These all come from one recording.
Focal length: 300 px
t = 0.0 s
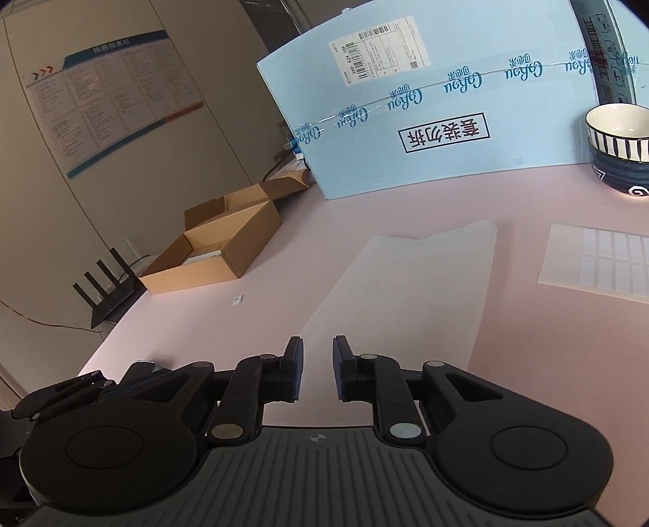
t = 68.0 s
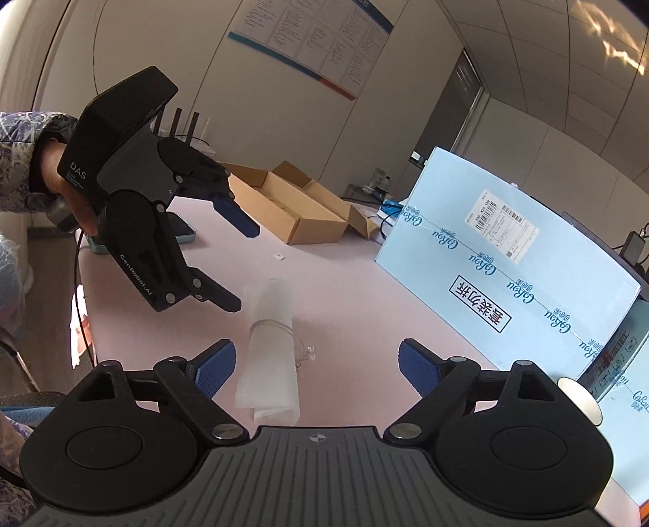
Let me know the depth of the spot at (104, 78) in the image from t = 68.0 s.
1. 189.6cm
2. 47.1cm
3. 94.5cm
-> 3
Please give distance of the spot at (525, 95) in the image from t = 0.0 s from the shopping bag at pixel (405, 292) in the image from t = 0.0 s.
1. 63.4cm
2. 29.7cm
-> 2
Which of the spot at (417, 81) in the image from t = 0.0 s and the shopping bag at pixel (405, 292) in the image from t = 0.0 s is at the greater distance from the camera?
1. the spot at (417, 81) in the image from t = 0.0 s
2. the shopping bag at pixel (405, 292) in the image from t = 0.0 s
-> 1
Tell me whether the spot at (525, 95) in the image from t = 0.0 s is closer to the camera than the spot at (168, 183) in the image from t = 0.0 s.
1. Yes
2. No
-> 1
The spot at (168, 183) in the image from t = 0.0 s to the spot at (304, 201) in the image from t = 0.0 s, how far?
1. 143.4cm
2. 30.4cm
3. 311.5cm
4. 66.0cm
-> 1
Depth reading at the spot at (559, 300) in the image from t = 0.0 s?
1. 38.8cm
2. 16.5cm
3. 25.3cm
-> 2
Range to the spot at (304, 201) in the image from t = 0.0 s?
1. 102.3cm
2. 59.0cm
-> 2
